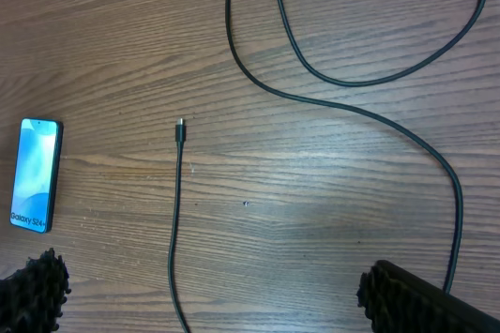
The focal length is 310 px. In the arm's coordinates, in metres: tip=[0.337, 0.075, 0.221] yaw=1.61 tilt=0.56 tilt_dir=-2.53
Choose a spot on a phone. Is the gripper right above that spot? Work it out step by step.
Phone: at (40, 136)
Spot straight below the gripper: (295, 203)
Error right in the image ≈ -0.347 m
Error up in the image ≈ 0.081 m
Image right, in the arm's axes = (cos(yaw), sin(yaw)) = (cos(1.61), sin(1.61)) = (-0.039, 0.999)
Image up, in the arm's axes = (-sin(yaw), cos(yaw)) = (-0.999, -0.039)
Move = error right × image right + error up × image up = -0.347 × (-0.039, 0.999) + 0.081 × (-0.999, -0.039) = (-0.067, -0.350) m
Goal = tip + move = (0.337, 0.075) + (-0.067, -0.350) = (0.270, -0.275) m
Distance to move = √((-0.067)² + (-0.350)²) = 0.356 m
Lined up (within 0.02 m)? 0.356 ≥ 0.02, so no
